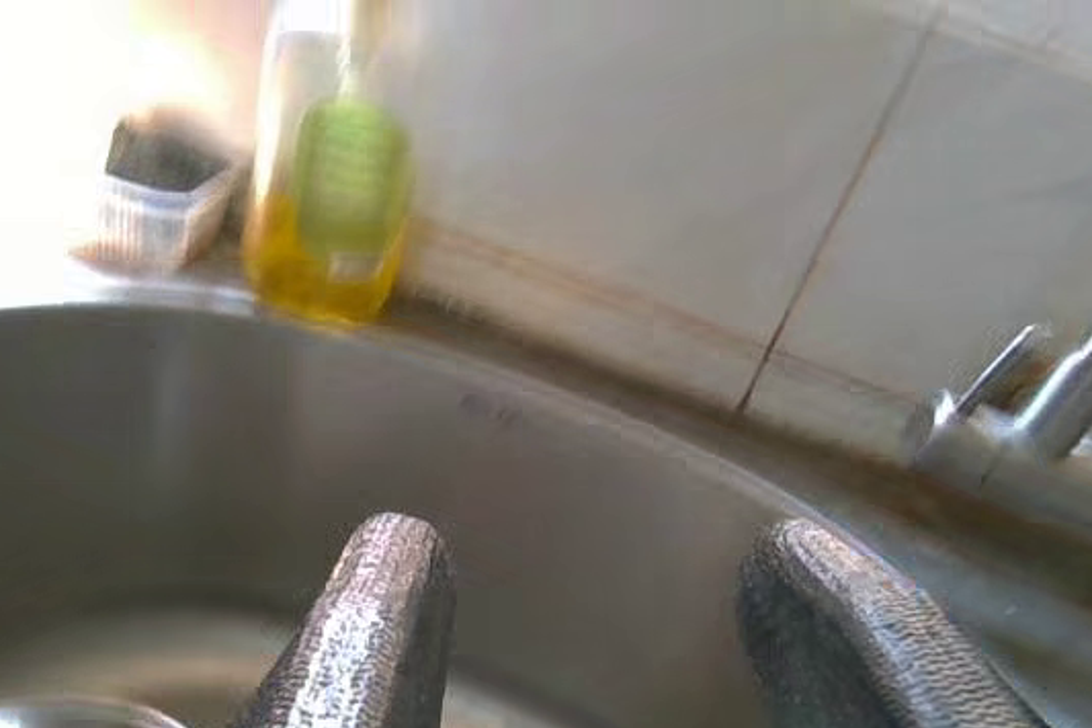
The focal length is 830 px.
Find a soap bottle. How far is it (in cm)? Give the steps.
Location: (332, 167)
Edges: (258, 149), (410, 165)
Size in pixels = √((410 - 258)² + (165 - 149)²) = 153 px
True size ≈ 6.6 cm
Distance = focal length · true size / size in pixels = 830 · 6.6 / 153 = 35.8 cm
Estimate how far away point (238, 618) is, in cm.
43.2
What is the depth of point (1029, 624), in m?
0.356
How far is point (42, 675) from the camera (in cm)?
37.9
